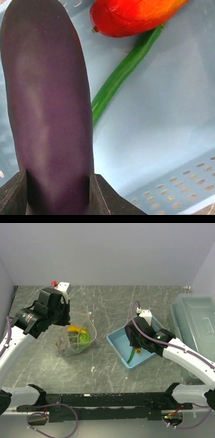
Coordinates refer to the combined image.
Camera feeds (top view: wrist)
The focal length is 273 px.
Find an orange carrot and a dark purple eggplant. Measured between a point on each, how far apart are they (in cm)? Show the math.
Orange carrot: pixel (135, 11), depth ~ 22.7 cm
Dark purple eggplant: pixel (47, 102), depth ~ 14.2 cm
Difference across the image ~ 11.1 cm
Depth difference = 22.7 - 14.2 = 8.5 cm
Distance = sqrt(difference across the image**2 + depth difference**2) = sqrt(11.1**2 + 8.5**2) = 14.0 cm
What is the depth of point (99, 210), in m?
0.10
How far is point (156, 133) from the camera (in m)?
0.28
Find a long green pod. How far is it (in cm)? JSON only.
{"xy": [123, 74], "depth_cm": 26.8}
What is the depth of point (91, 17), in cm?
25.0
